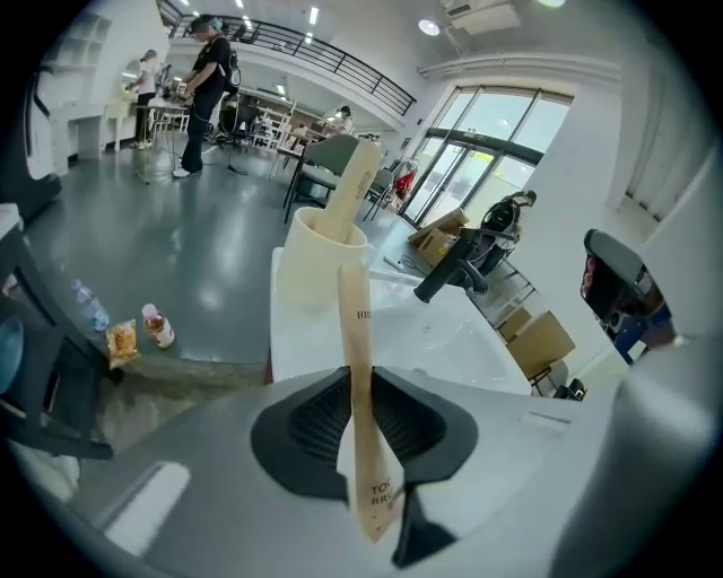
point x=338, y=217 or point x=380, y=314 nearer to camera
Use a full sentence.
Answer: Checking point x=338, y=217 against point x=380, y=314, the one with less depth is point x=338, y=217.
Camera-wise, point x=414, y=173 or point x=249, y=181, which is closer? Use a full sentence.
Answer: Of point x=414, y=173 and point x=249, y=181, nearest the camera position is point x=249, y=181.
point x=444, y=314 further from lens than point x=260, y=341
True or false?
Answer: False
